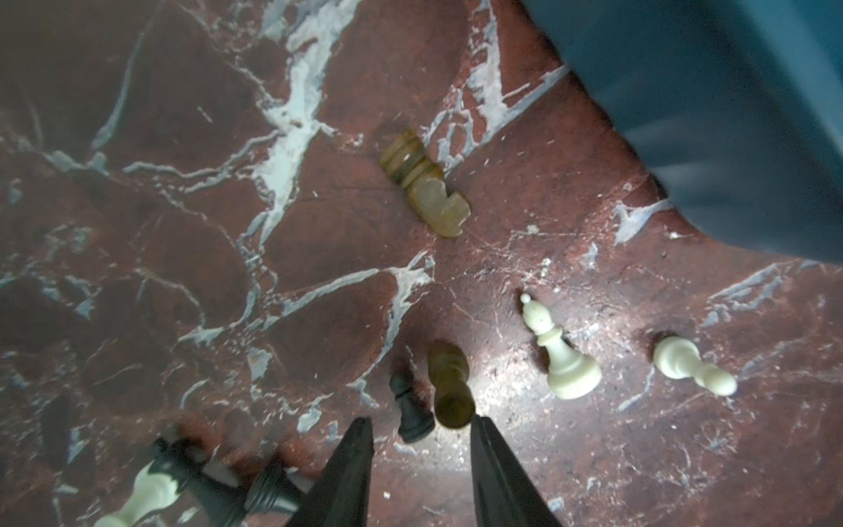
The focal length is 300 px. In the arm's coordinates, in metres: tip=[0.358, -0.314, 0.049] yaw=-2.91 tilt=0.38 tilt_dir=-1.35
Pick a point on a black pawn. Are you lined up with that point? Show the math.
Black pawn: at (417, 418)
Going straight down, the gripper lands at: (420, 380)
Offset right in the image ~ -0.002 m
Offset up in the image ~ -0.010 m
Image right, in the arm's axes = (cos(yaw), sin(yaw)) = (cos(-2.91), sin(-2.91)) = (-0.973, -0.230)
Image up, in the arm's axes = (-sin(yaw), cos(yaw)) = (0.230, -0.973)
Move = offset right * image right + offset up * image up = -0.002 * (-0.973, -0.230) + (-0.010) * (0.230, -0.973) = (0.000, 0.010) m
Target = tip + move = (0.358, -0.314) + (0.000, 0.010) = (0.358, -0.304) m
Distance to move = sqrt(0.000**2 + 0.010**2) = 0.010 m
Lined up (within 0.02 m)? 0.010 < 0.02, so yes
